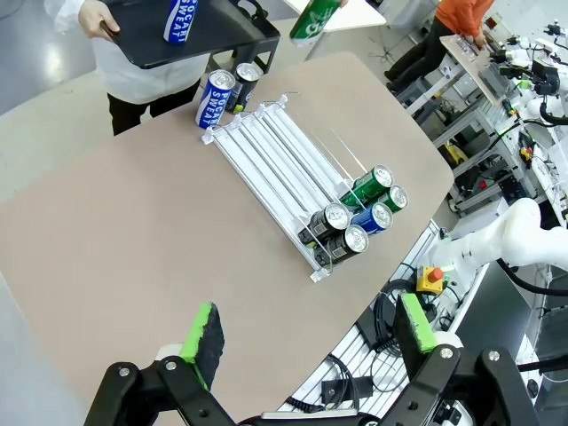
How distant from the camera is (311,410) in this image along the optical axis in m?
0.658

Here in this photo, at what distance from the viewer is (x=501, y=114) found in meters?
1.918

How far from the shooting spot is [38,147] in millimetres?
1261

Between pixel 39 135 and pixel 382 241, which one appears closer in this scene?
pixel 382 241

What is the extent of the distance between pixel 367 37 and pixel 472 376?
343.7 cm

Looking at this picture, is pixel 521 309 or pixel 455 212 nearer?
pixel 521 309

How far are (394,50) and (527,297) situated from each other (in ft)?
9.616

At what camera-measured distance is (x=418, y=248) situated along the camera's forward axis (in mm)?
1003

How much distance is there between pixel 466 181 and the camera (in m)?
2.358

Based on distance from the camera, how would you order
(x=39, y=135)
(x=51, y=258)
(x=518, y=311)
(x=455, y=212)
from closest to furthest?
1. (x=51, y=258)
2. (x=518, y=311)
3. (x=39, y=135)
4. (x=455, y=212)

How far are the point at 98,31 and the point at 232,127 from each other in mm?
364

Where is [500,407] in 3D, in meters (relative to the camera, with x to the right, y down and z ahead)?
(0.063, 0.055, 0.065)

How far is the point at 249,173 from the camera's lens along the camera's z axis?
25.77 inches

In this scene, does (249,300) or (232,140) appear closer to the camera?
(249,300)

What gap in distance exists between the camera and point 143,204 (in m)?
0.548

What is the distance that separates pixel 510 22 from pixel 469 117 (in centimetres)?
230.6

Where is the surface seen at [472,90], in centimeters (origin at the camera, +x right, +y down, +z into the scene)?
(215.6, -144.0, 301.8)

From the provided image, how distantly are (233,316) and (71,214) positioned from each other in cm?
34.4

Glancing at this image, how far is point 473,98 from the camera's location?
3.052 meters

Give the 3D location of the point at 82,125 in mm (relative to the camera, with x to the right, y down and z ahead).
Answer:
(-1046, -476, 1408)

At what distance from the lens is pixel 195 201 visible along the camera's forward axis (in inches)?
23.35

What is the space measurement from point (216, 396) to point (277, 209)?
0.377m

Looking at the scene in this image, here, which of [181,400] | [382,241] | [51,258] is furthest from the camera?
[382,241]
